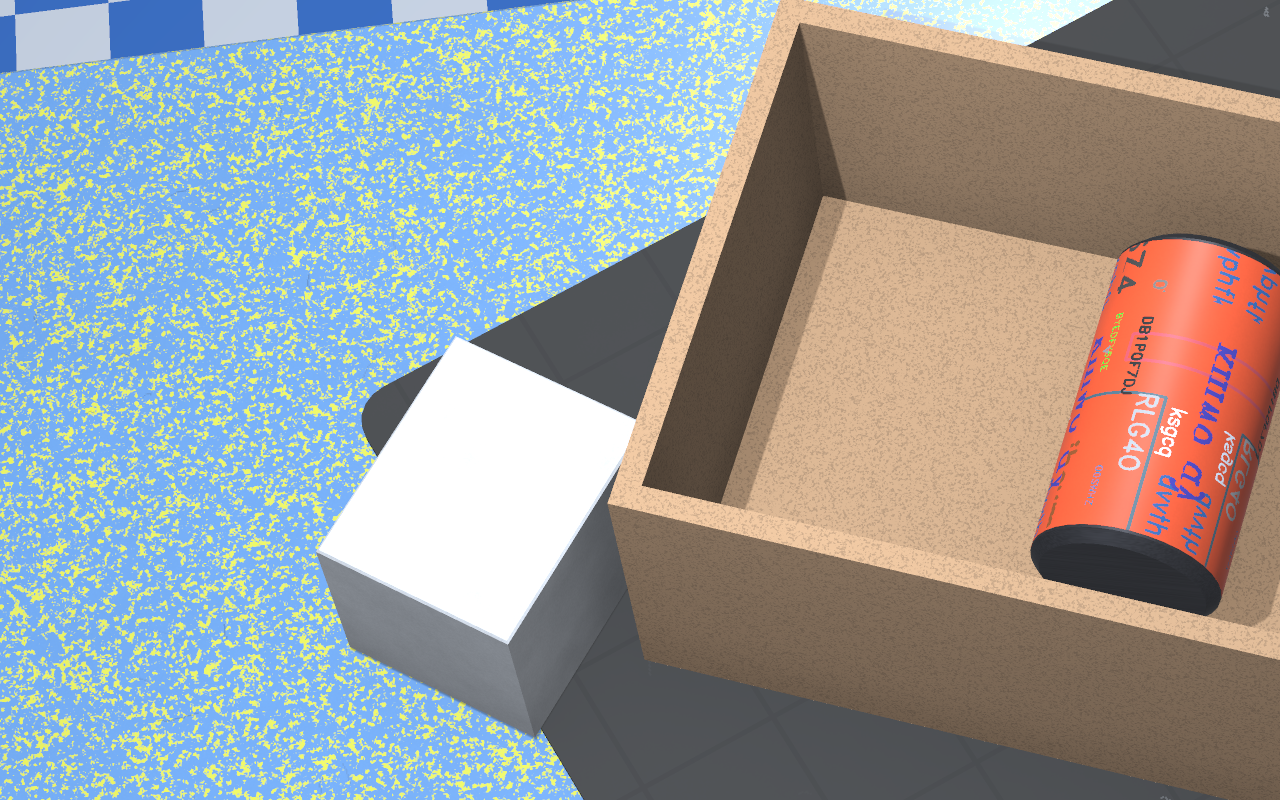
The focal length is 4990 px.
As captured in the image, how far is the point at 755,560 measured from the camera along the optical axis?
1.623m

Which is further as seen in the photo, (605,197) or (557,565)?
(605,197)

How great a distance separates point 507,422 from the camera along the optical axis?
5.529 ft

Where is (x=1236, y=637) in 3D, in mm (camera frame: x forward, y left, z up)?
(1574, -188, -75)

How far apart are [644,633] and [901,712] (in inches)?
3.60

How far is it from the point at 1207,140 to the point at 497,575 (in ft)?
0.922

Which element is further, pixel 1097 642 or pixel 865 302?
pixel 865 302

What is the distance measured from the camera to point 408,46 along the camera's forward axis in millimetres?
1854

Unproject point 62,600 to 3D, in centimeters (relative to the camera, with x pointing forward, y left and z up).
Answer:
(176.0, 20.4, -7.1)

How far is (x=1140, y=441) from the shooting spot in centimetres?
166.7

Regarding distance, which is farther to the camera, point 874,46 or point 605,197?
point 605,197

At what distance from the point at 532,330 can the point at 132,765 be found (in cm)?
21.3

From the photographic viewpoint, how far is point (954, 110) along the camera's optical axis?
171.8cm

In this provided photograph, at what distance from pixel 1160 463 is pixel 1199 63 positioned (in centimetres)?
21.0

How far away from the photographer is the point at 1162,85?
5.482 ft

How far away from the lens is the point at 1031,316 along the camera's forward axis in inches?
69.61

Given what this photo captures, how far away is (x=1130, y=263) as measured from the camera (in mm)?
1712
